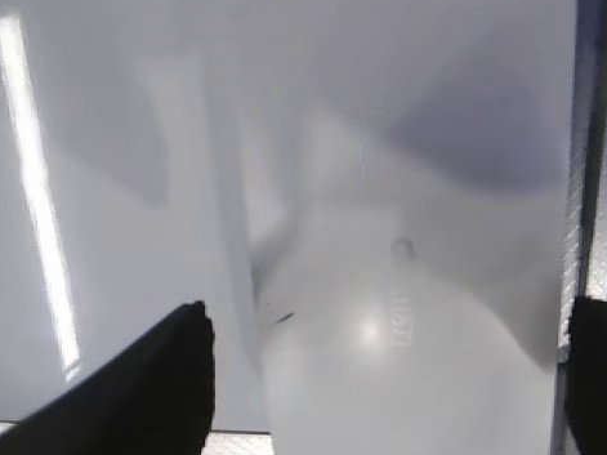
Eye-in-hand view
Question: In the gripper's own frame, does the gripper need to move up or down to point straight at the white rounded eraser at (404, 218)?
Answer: up

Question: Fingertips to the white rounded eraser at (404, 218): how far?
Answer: about 2.3 cm

